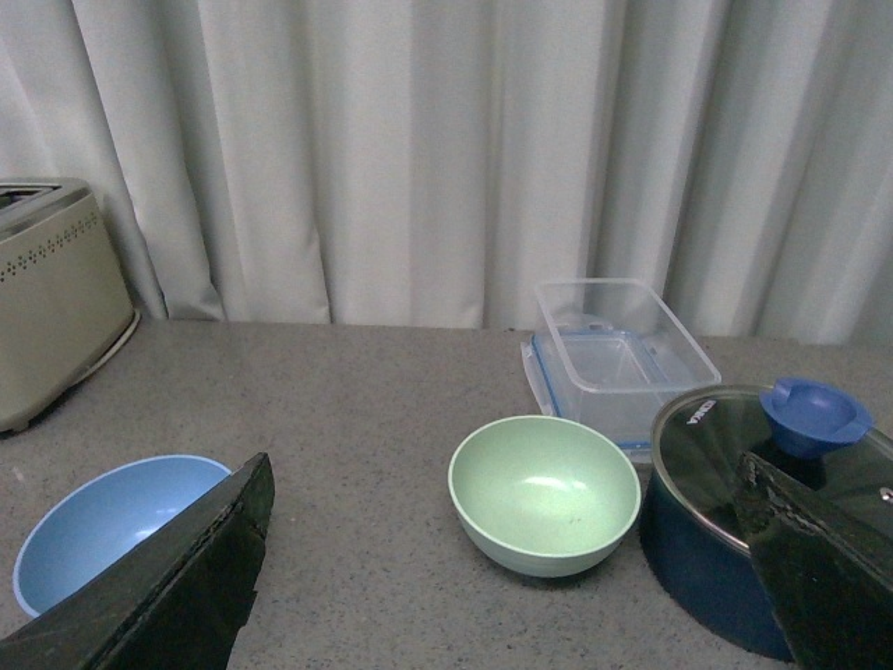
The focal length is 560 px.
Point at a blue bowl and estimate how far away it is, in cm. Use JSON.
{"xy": [119, 508], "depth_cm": 40.0}
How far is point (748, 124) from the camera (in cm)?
57.2
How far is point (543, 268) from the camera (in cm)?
65.4
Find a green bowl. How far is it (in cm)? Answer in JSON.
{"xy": [544, 489], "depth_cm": 44.0}
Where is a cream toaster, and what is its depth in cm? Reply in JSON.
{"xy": [70, 314], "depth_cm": 56.4}
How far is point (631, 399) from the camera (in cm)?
46.3
